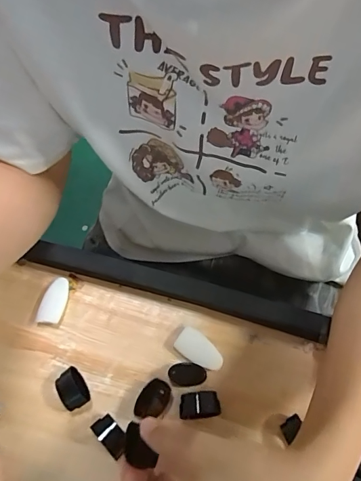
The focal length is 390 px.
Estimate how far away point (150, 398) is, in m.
0.33
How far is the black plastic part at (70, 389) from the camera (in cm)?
34.3
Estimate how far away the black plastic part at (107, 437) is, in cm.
32.7
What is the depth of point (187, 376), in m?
0.34
